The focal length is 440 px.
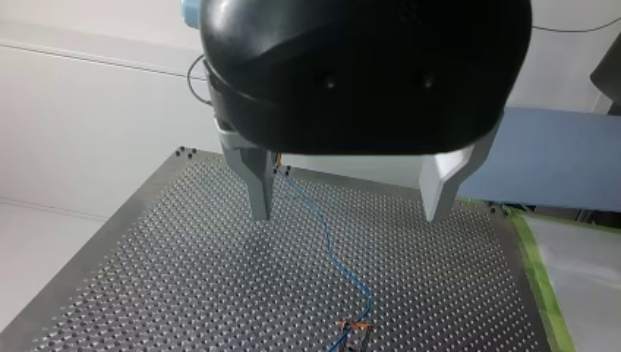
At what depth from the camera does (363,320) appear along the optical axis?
27.58 inches

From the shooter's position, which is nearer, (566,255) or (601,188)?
(566,255)

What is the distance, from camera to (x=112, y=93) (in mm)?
1579

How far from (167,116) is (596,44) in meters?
1.410

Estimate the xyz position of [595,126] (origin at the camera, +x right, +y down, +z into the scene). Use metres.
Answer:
(0.747, -0.168, 1.192)

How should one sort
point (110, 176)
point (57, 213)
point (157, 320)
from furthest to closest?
1. point (57, 213)
2. point (110, 176)
3. point (157, 320)

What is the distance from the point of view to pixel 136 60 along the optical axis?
1529mm

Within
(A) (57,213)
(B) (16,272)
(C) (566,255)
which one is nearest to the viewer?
(C) (566,255)

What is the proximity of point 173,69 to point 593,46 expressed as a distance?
133.6 cm

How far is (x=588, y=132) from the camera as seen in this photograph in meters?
1.182

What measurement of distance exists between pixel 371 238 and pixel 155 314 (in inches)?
16.88

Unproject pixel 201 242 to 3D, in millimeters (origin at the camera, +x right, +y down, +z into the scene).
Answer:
(-208, 96, 812)

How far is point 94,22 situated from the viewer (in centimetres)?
170.0

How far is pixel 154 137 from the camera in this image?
5.388 feet

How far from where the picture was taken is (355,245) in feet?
2.846

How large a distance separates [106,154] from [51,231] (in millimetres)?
407

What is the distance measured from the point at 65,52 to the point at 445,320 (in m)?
1.509

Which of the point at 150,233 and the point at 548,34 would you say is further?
the point at 548,34

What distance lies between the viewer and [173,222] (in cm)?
85.2

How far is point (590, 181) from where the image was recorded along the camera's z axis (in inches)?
42.89

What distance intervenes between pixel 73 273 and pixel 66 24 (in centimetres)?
140.9

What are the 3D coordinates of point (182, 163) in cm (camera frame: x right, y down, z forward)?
(-31.5, -6.2, 105.2)

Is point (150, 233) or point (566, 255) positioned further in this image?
point (566, 255)
